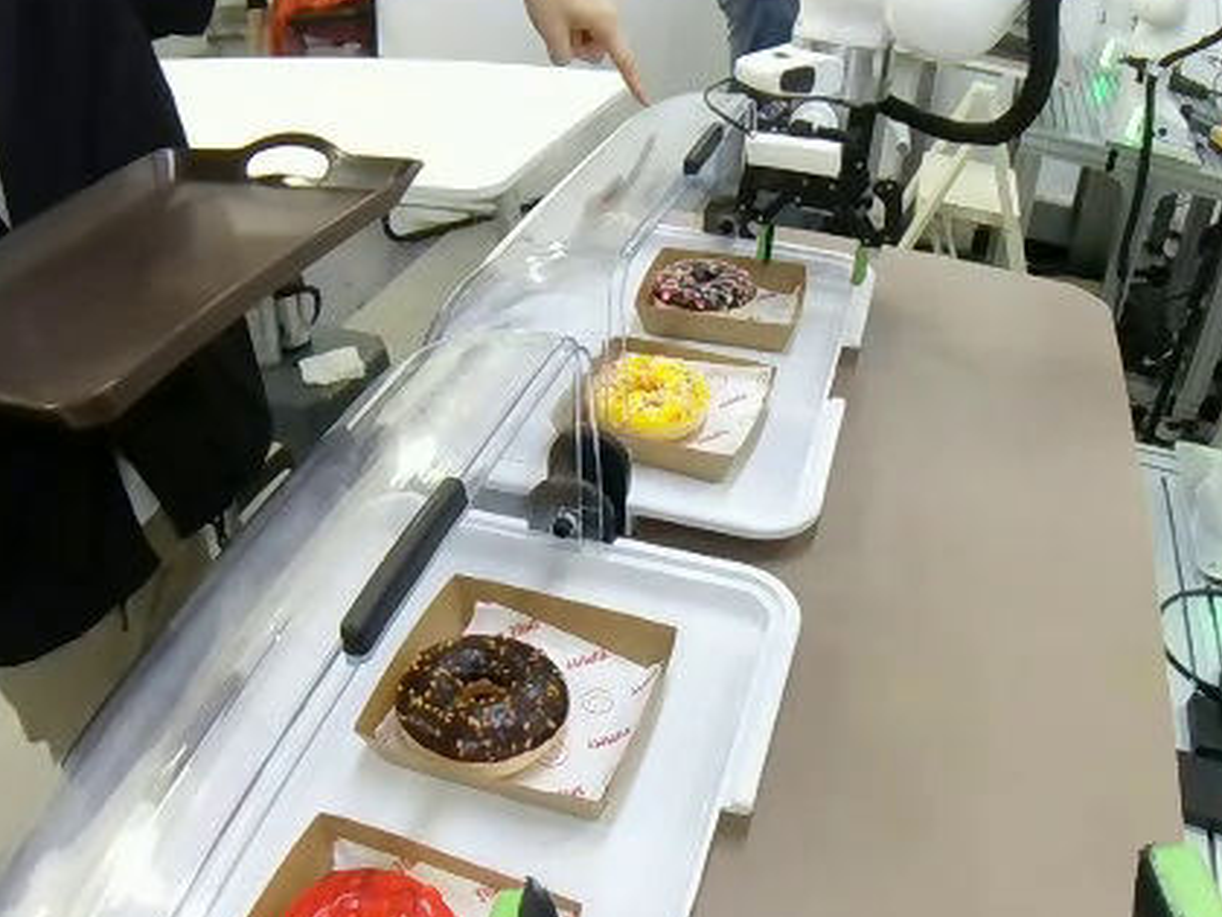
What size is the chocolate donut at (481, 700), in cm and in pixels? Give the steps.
Actual size ~ 9.2 cm
Edge pixels: (401, 675), (563, 725)
Size in the image = sqrt((563 - 401)**2 + (725 - 675)**2) = 170 px
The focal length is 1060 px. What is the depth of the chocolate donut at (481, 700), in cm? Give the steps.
Distance from the camera = focal length * actual size / size in the image = 1060 * 9.2 / 170 = 57.4 cm
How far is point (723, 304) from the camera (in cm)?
90.9
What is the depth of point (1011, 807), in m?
0.569
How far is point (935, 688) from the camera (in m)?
0.630
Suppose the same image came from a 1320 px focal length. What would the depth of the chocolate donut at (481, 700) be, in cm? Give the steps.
Distance from the camera = focal length * actual size / size in the image = 1320 * 9.2 / 170 = 71.4 cm
